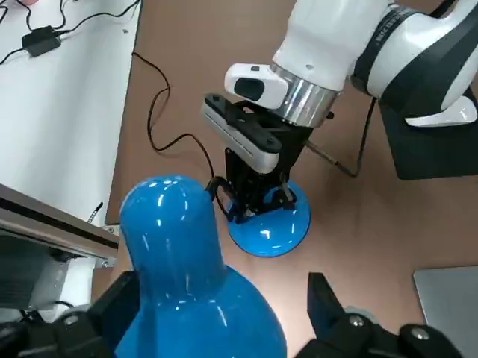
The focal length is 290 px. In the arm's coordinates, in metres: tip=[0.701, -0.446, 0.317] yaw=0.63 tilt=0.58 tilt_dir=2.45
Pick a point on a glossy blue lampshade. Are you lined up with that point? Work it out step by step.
Glossy blue lampshade: at (202, 311)
Going straight down, the gripper lands at: (229, 279)
Error right in the image ≈ -0.012 m
Error up in the image ≈ -0.018 m
Image right, in the arm's axes = (cos(yaw), sin(yaw)) = (cos(0.63), sin(0.63)) = (0.808, 0.589)
Image up, in the arm's axes = (-sin(yaw), cos(yaw)) = (-0.589, 0.808)
Move = error right × image right + error up × image up = -0.012 × (0.808, 0.589) + (-0.018) × (-0.589, 0.808) = (0.001, -0.022) m
Target = tip + move = (0.701, -0.446) + (0.001, -0.022) = (0.702, -0.468) m
Distance to move = √(0.001² + (-0.022)²) = 0.022 m
Lined up (within 0.02 m)? 0.022 ≥ 0.02, so no
